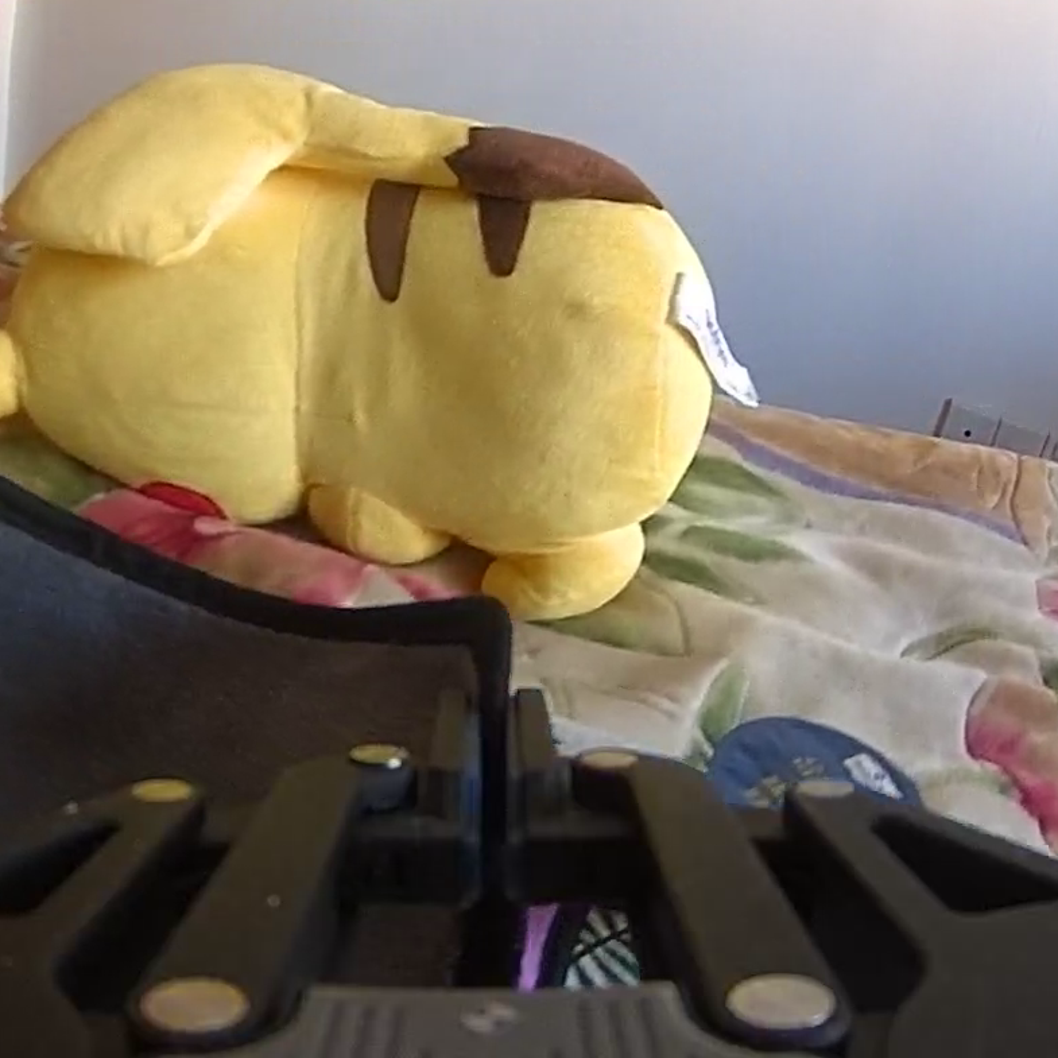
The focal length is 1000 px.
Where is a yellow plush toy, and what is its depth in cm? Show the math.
Location: (409, 326)
Endpoints: (226, 512), (354, 96)
Apparent size = √((354 − 226)² + (512 − 96)²) = 435 px
Actual size ≈ 21.5 cm
Depth = focal length × actual size / apparent size = 1000 × 21.5 / 435 = 49.4 cm
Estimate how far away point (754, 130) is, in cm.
131.4
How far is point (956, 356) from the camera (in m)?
1.337
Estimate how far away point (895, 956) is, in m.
0.061
